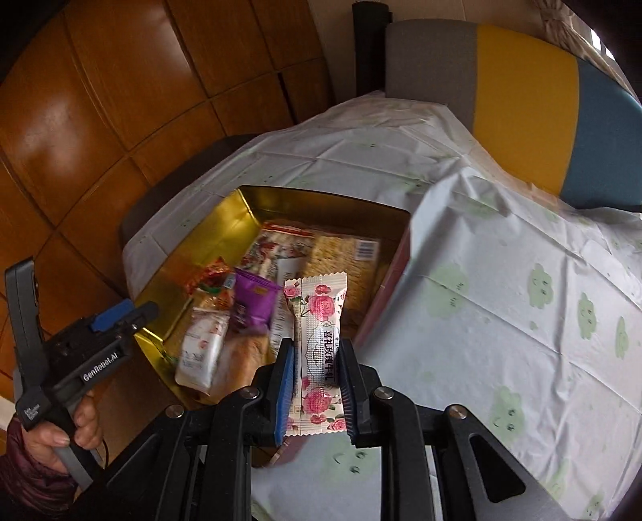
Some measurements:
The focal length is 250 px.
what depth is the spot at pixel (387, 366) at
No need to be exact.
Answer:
~8 inches
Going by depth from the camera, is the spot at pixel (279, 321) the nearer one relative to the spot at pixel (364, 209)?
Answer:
Yes
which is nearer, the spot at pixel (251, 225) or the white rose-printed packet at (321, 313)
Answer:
The white rose-printed packet at (321, 313)
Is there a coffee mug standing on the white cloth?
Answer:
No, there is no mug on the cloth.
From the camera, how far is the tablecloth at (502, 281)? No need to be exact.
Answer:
~9 inches
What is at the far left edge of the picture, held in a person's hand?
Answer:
It is a black handheld gripper device.
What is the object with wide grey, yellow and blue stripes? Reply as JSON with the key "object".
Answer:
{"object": "padded chair backrest"}
